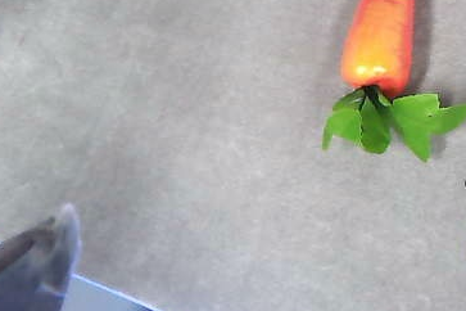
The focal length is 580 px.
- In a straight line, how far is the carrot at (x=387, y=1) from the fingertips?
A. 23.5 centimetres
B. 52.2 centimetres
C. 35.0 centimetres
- A
